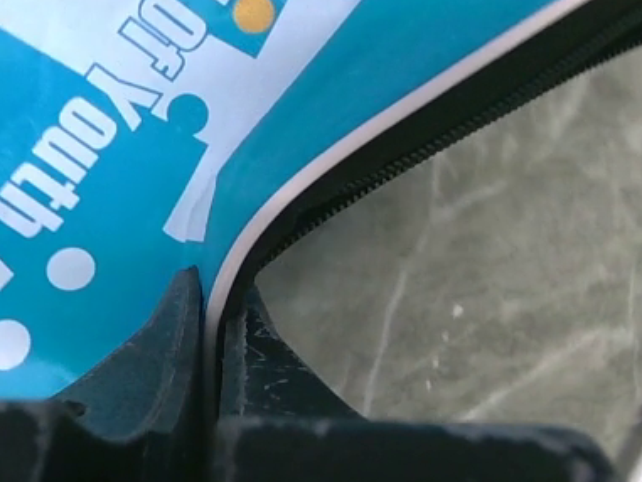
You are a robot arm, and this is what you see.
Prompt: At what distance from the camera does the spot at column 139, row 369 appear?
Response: About 9.0 cm

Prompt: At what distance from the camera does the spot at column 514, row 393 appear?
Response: About 25.7 cm

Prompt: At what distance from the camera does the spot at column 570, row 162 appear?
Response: About 24.0 cm

